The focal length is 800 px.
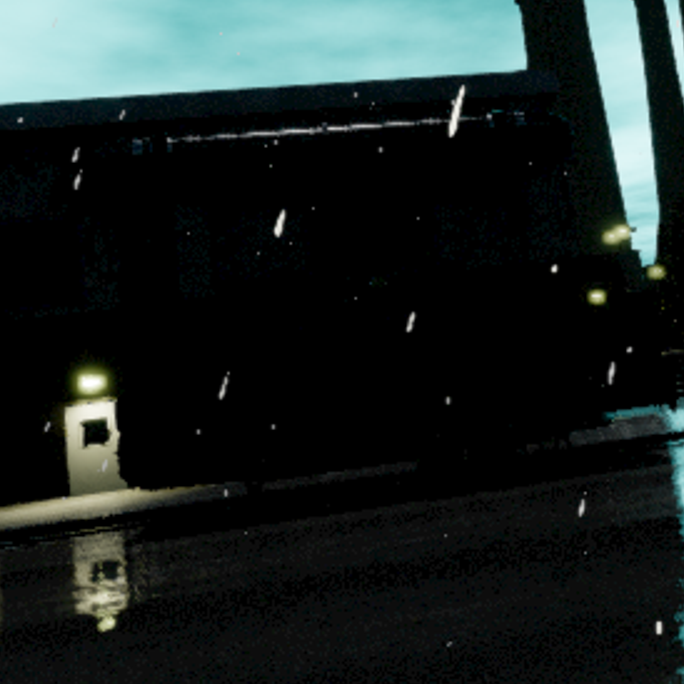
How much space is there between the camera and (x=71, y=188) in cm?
2379

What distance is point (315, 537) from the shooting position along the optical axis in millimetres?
14223

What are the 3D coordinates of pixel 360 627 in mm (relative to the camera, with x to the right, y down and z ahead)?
(306, 2997, 9025)

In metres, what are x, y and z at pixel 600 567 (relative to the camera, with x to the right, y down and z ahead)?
(3.19, 2.70, 9.63)

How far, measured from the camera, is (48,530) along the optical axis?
18744 mm

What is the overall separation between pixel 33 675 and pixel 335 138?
1580 cm

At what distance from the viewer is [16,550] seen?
700 inches

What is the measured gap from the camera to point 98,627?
10861 mm

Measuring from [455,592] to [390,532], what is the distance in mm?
4004

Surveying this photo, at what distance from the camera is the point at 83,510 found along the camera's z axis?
66.8ft

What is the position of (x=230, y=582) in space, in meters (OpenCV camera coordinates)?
(-1.39, 3.28, 12.04)

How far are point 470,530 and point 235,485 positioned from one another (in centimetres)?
921

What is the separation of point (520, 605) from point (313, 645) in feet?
7.23

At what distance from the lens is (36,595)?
43.6 ft

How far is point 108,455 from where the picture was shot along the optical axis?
23657 millimetres

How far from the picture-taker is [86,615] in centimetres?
1159
